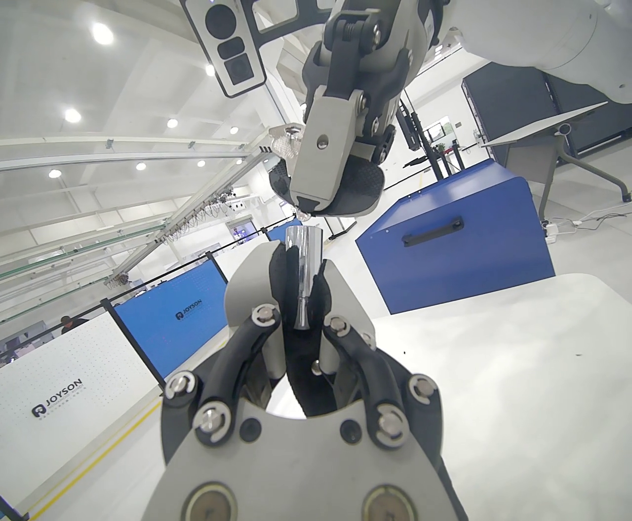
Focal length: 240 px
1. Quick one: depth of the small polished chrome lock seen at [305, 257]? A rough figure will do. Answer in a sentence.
The camera is separated from the small polished chrome lock seen at [305, 257] by 0.1 meters.
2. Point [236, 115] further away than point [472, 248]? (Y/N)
Y
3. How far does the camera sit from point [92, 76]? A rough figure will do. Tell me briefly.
The depth of point [92, 76] is 2.8 meters.
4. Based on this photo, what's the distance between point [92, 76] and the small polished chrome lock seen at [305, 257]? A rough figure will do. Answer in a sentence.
The segment joining point [92, 76] and the small polished chrome lock seen at [305, 257] has a length of 4.6 meters.
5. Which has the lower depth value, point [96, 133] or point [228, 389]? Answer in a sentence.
Of point [96, 133] and point [228, 389], the shallower in depth is point [228, 389].
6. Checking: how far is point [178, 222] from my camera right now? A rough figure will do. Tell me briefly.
Point [178, 222] appears at a camera distance of 6.6 meters.
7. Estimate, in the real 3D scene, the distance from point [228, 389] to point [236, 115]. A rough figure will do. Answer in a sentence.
In the real scene, point [228, 389] and point [236, 115] are separated by 6.5 meters, point to point.
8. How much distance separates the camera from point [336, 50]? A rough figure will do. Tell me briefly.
Point [336, 50] sits 0.1 meters from the camera.
